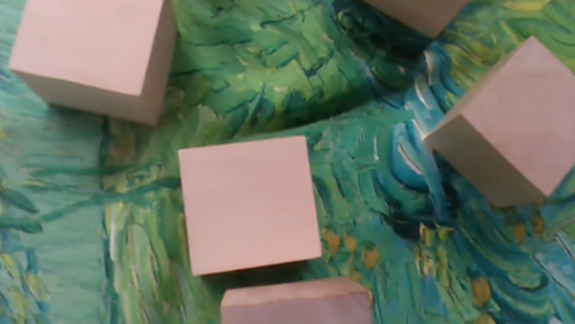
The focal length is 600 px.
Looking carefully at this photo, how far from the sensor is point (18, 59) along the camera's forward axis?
279 millimetres

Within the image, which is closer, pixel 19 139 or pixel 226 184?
pixel 226 184

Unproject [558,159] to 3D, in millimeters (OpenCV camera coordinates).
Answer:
(133, -1, 293)

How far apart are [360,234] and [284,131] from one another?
2.87 inches

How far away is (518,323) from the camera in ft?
1.110

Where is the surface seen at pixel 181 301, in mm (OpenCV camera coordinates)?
(-56, 74, 322)

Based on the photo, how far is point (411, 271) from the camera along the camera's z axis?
1.108 ft

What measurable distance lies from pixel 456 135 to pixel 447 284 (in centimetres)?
8.6

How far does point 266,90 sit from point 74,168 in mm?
112

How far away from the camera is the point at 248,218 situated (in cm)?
27.8

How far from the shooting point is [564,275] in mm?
345

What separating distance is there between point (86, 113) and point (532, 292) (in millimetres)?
270

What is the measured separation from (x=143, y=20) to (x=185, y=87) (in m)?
0.060

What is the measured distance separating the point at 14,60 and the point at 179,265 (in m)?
0.129

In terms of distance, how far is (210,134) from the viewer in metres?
0.336

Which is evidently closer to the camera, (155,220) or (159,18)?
(159,18)

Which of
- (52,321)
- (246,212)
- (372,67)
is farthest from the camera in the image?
(372,67)

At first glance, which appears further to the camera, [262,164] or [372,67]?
[372,67]

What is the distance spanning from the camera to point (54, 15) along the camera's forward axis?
0.285 meters

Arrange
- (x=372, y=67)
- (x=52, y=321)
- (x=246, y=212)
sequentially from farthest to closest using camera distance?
(x=372, y=67), (x=52, y=321), (x=246, y=212)

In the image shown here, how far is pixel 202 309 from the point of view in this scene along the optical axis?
12.71 inches

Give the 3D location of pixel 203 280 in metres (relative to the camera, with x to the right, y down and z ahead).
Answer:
(-0.045, 0.064, 0.326)

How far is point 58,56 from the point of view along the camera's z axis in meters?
0.281
